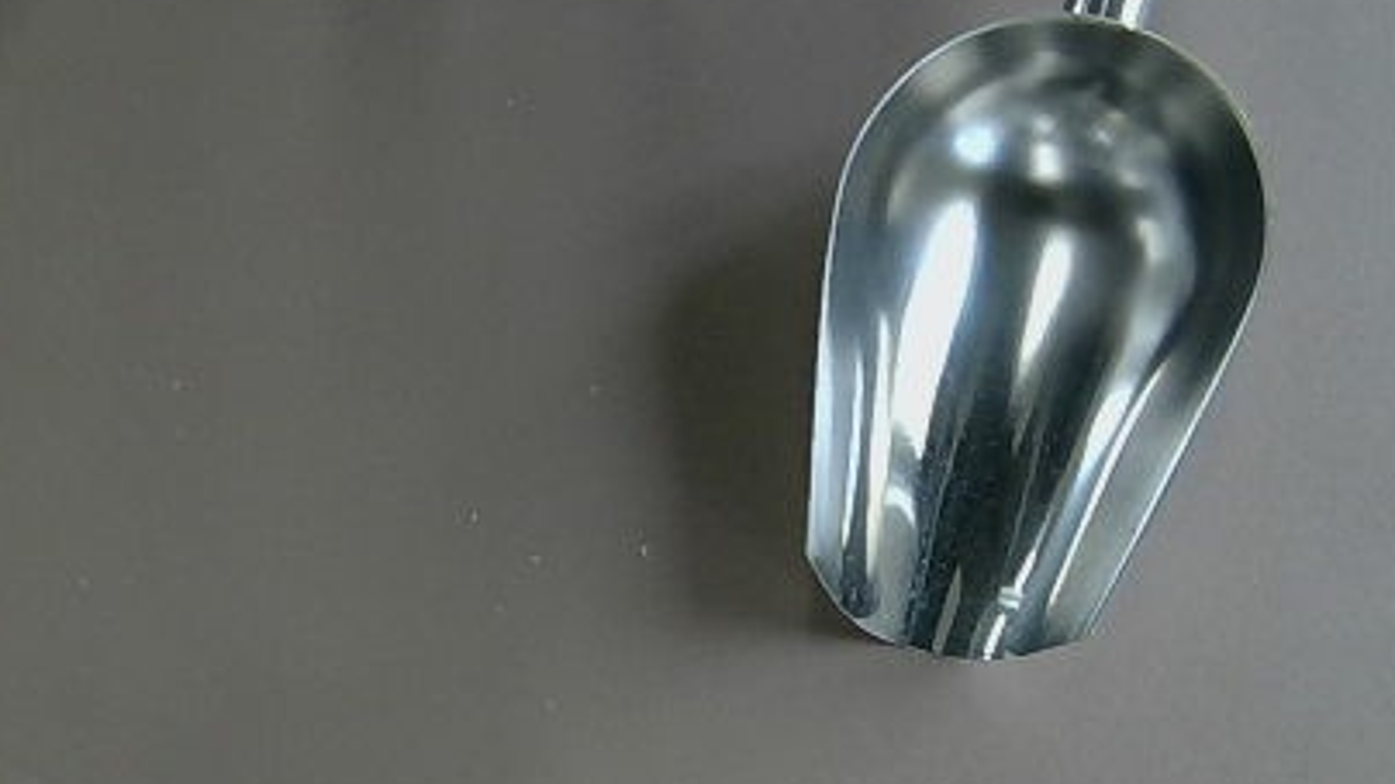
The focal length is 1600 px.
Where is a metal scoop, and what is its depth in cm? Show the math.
Pixel: (1044, 246)
Edge pixels: (845, 171), (1261, 207)
Span in the image = sqrt((1261 - 845)^2 + (207 - 171)^2) = 418 px
Real span: about 9.2 cm
Depth = focal length * real span / span in the image = 1600 * 9.2 / 418 = 35.2 cm
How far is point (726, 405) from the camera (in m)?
0.396
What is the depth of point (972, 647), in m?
0.374
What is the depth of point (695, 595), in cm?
39.2
